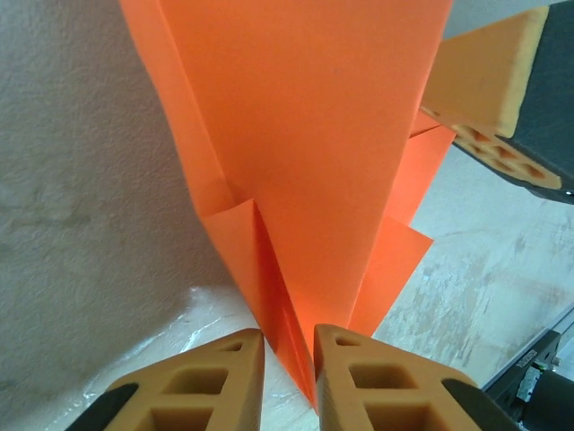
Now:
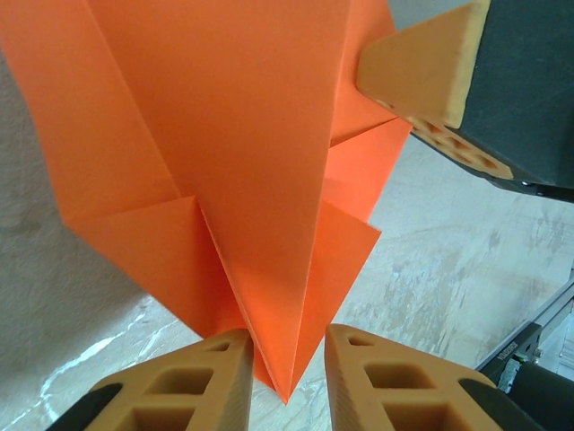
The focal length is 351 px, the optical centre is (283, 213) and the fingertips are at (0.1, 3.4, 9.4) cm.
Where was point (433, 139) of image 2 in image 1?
[474, 147]
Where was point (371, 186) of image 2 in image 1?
[413, 192]
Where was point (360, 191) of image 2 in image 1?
[402, 197]
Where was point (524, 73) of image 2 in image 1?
out of view
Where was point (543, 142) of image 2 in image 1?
out of view
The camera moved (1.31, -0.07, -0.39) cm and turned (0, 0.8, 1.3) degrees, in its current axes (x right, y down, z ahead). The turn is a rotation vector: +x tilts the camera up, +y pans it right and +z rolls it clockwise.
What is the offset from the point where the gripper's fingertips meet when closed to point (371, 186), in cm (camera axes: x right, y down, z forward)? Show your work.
Same point in image 1: (413, 192)
Lens distortion: small
Corrected for the turn = (413, 192) rotated by (0, -0.8, -1.3) degrees = (407, 189)
Parallax in x = 407 - 371 = 36 px
Pixels from centre = 407 - 283 = 124 px
Depth = (focal length * move right - pixels from centre * move ahead) / parallax = (351 * 1.31 - 124 * (-0.39)) / 36 = (459.81 - (-48.36)) / 36 = 508.17 / 36 = 14.1 cm
Right of the camera = (x - centre x) * depth / focal length = (371 - 283) * 14.1 / 351 = 3.5 cm
Down from the camera = (y - centre y) * depth / focal length = (186 - 213) * 14.1 / 351 = -1.1 cm
From the fingertips = (right, down, depth) - fingertips = (3.5, -1.1, 14.1) - (0.1, 3.4, 9.4) = (3.4, -4.5, 4.7) cm
Would the fingertips close on that exact spot? no
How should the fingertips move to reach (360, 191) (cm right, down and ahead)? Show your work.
Same point in image 1: (402, 197)
Lens distortion: small
Corrected for the turn = (402, 197) rotated by (0, -0.8, -1.3) degrees = (396, 194)
Parallax in x = 396 - 360 = 36 px
Pixels from centre = 396 - 283 = 113 px
Depth = (focal length * move right - pixels from centre * move ahead) / parallax = (351 * 1.31 - 113 * (-0.39)) / 36 = (459.81 - (-44.07)) / 36 = 503.88 / 36 = 14.0 cm
Right of the camera = (x - centre x) * depth / focal length = (360 - 283) * 14.0 / 351 = 3.1 cm
Down from the camera = (y - centre y) * depth / focal length = (191 - 213) * 14.0 / 351 = -0.9 cm
From the fingertips = (right, down, depth) - fingertips = (3.1, -0.9, 14.0) - (0.1, 3.4, 9.4) = (3.0, -4.3, 4.6) cm
Would the fingertips close on that exact spot? no
